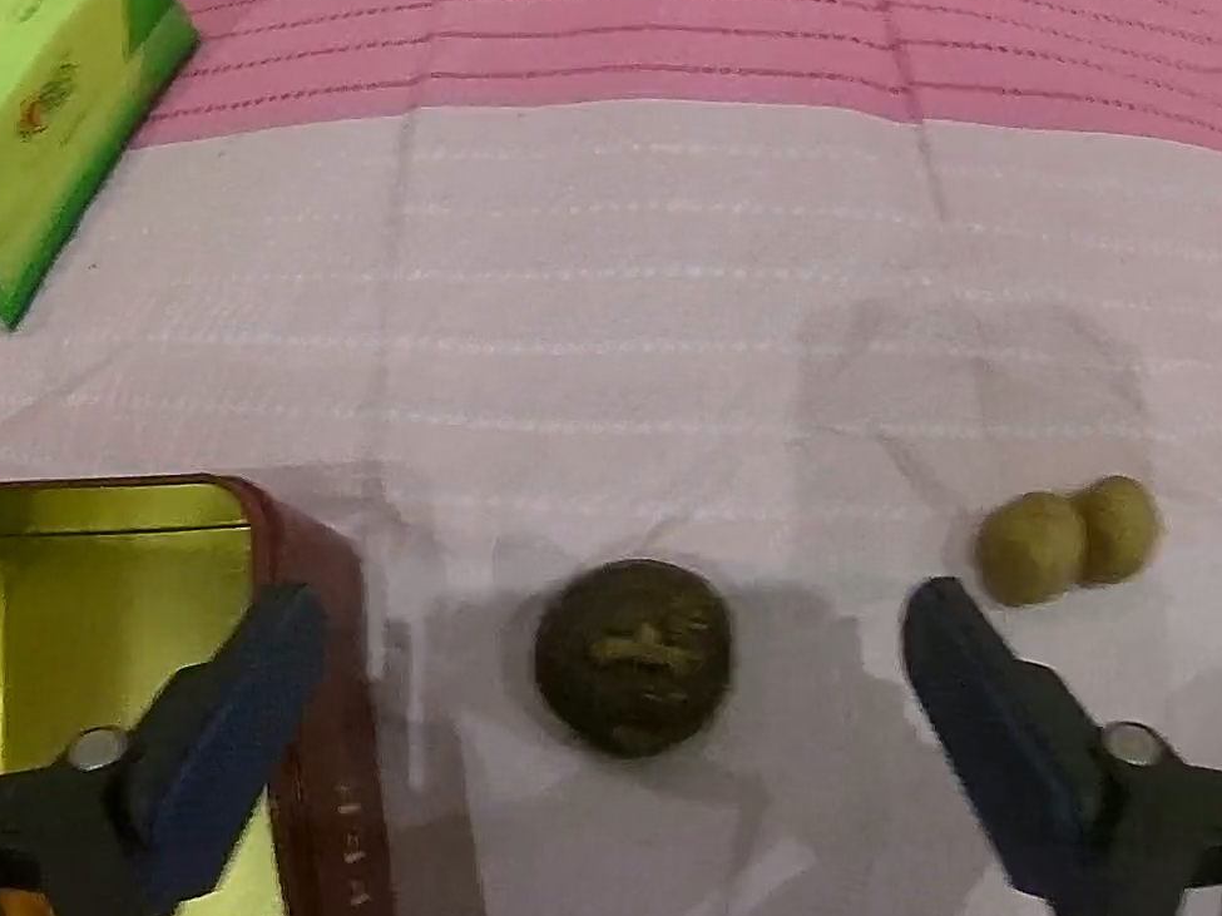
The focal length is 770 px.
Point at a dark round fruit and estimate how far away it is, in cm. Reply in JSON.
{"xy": [632, 654], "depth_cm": 13.9}
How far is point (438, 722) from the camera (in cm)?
15.8
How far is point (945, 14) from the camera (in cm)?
23.3
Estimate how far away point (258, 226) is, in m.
0.213
